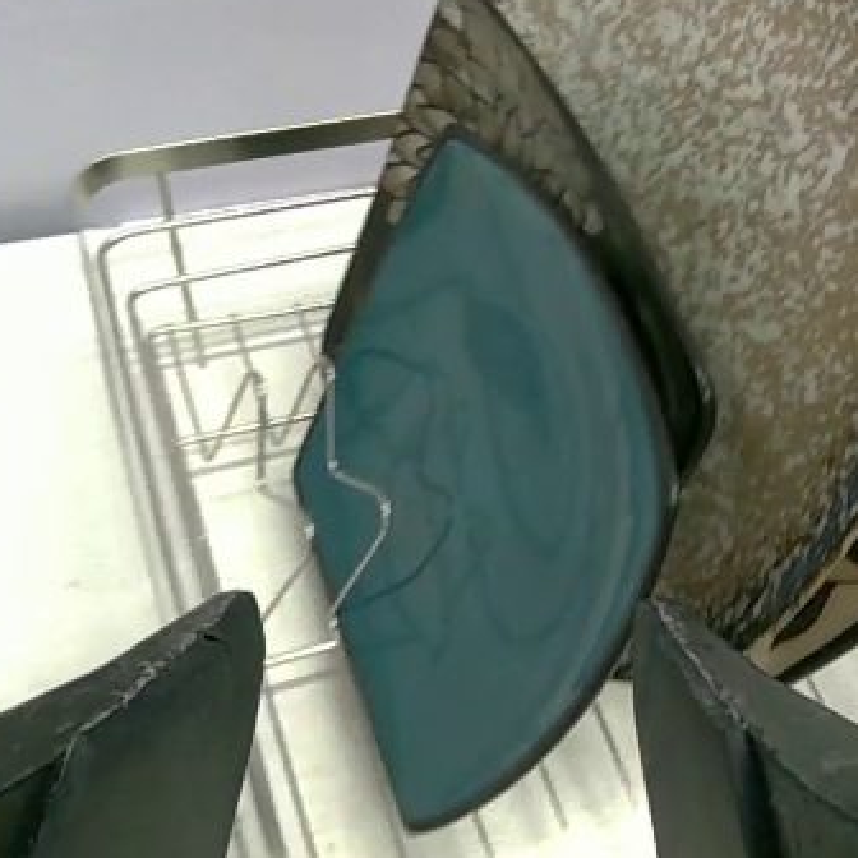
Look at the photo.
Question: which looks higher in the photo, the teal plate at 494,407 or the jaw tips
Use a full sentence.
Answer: In the photo, the teal plate at 494,407 appears higher than the jaw tips.

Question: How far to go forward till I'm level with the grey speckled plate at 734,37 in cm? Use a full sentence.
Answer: Moving straight along its axis, the tool tip reaches the level of the grey speckled plate at 734,37 after 20.6 centimeters.

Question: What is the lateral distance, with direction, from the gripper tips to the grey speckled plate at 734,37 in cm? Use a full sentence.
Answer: With respect to the gripper tips, the lateral displacement of the grey speckled plate at 734,37 is 7.8 centimeters right.

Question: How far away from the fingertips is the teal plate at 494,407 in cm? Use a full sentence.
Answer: Measured from the fingertips, the teal plate at 494,407 is 15.9 centimeters away.

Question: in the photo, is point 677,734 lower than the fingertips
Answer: Yes.

